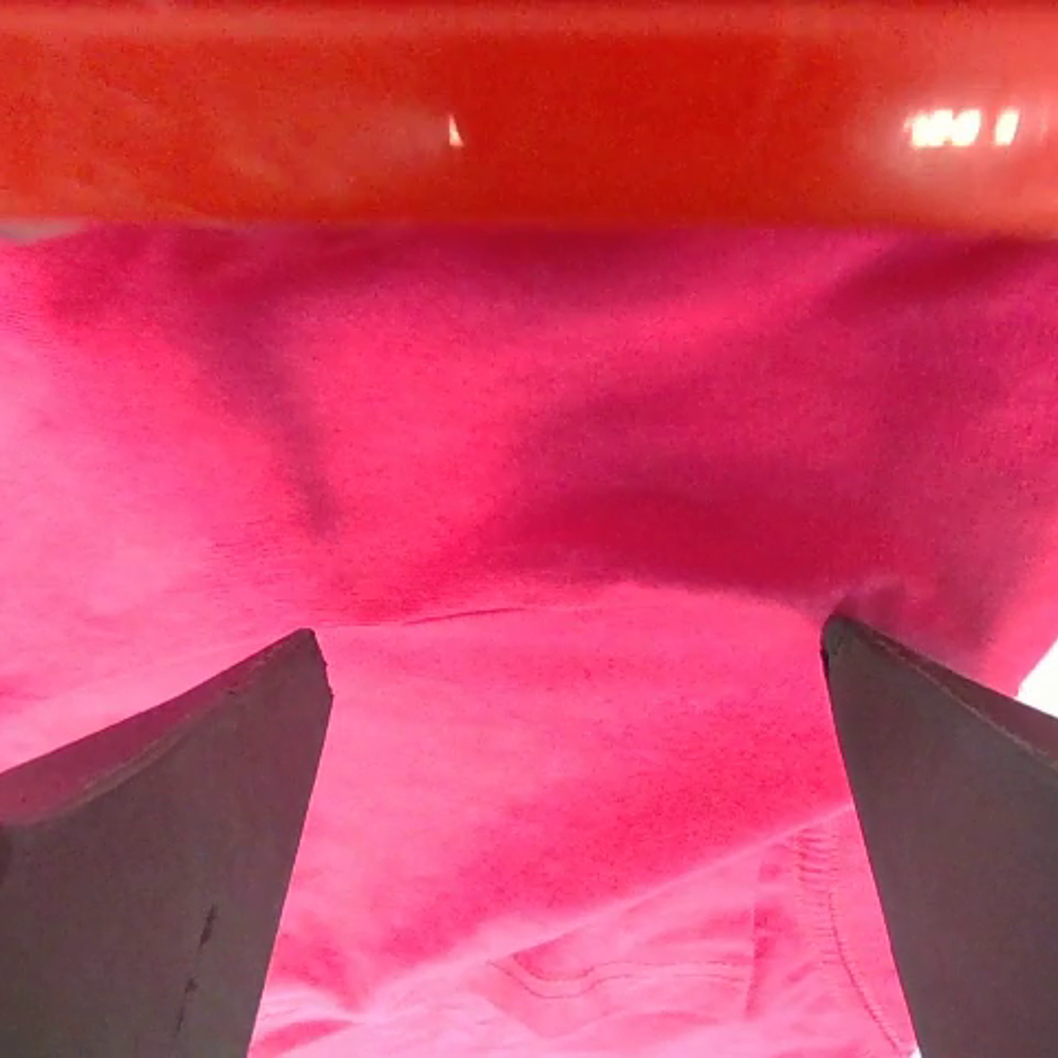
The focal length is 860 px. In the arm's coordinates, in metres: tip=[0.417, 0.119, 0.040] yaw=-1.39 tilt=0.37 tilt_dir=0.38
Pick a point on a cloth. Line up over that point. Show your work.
Cloth: pixel (565, 483)
Where the gripper would land: (580, 614)
Offset right in the image ≈ -0.003 m
Offset up in the image ≈ 0.023 m
Image right, in the arm's axes = (cos(yaw), sin(yaw)) = (cos(-1.39), sin(-1.39)) = (0.180, -0.984)
Image up, in the arm's axes = (-sin(yaw), cos(yaw)) = (0.984, 0.180)
Move = offset right * image right + offset up * image up = -0.003 * (0.180, -0.984) + 0.023 * (0.984, 0.180) = (0.022, 0.007) m
New position = tip + move = (0.417, 0.119) + (0.022, 0.007) = (0.439, 0.126) m
Length of the move = sqrt(0.022^2 + 0.007^2) = 0.023 m
Lined up before the move (within 0.02 m)? 0.023 >= 0.02, so no
